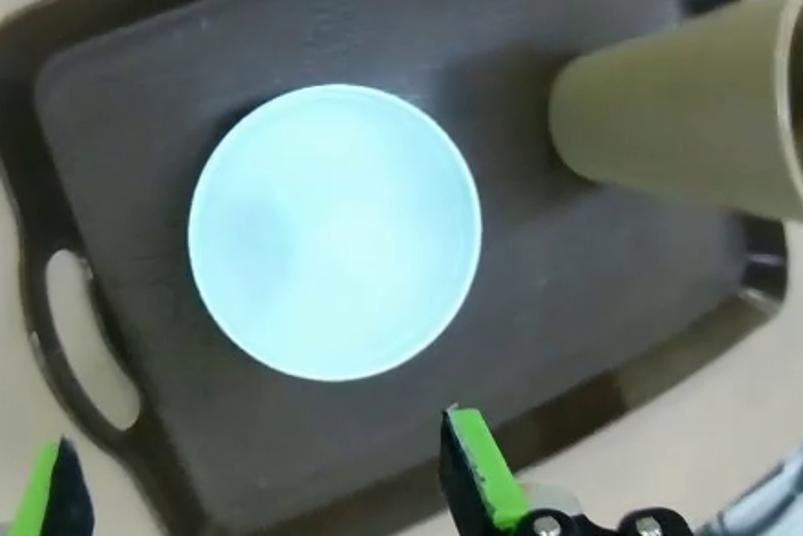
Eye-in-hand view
Prompt: Determine whether the pale blue bowl is narrower than 9 in.
Response: yes

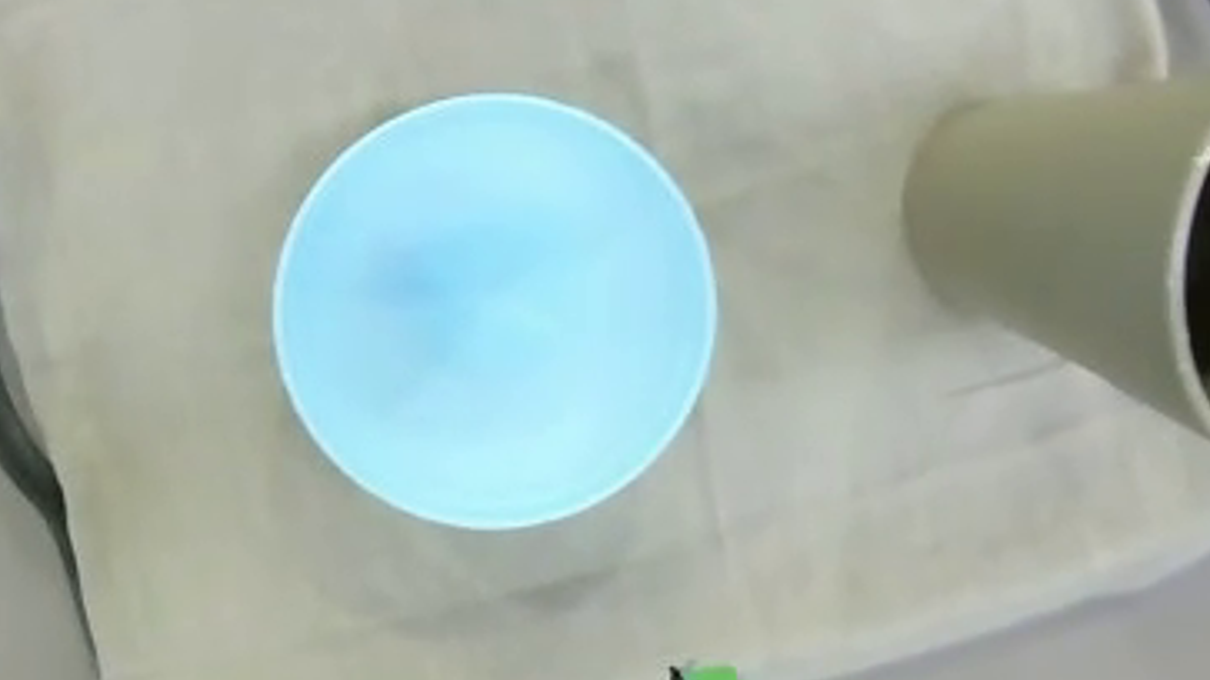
Prompt: Determine whether the blue bowl is narrower than 2.9 in.
Response: no

